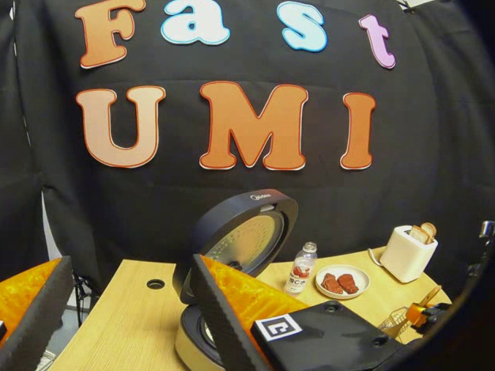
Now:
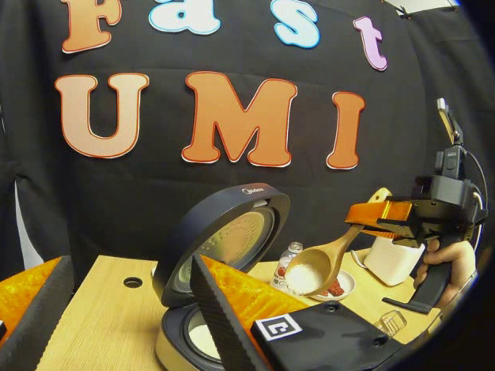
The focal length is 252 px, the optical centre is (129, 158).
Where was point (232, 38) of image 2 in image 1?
[242, 46]
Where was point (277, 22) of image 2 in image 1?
[285, 27]
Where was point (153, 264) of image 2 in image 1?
[172, 267]
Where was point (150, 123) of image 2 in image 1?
[168, 133]
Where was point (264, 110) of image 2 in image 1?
[277, 115]
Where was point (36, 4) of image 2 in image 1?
[51, 19]
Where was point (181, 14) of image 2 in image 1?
[191, 25]
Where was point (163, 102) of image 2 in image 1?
[180, 112]
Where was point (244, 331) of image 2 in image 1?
on the gripper
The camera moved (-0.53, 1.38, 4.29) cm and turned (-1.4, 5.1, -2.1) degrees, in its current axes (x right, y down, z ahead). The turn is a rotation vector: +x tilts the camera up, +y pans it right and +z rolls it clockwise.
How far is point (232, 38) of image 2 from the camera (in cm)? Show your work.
In image 1: (242, 46)
Lens distortion: too large to triangulate
Depth by eye: about 66.3 cm
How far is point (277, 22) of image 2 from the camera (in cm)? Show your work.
In image 1: (285, 27)
Lens distortion: too large to triangulate
Depth by eye: about 61.7 cm
